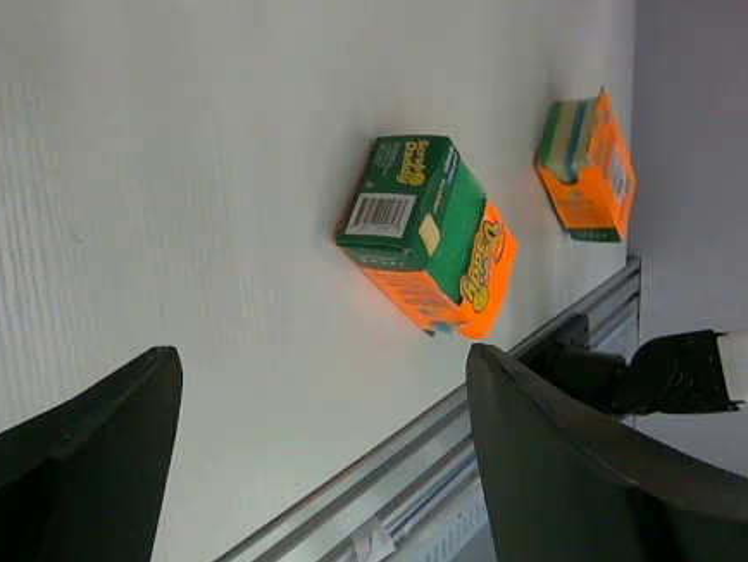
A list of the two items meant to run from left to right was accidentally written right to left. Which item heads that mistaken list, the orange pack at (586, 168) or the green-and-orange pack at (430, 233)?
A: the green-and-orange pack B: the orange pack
B
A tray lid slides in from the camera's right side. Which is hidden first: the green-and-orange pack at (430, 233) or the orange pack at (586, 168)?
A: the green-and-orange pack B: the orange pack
B
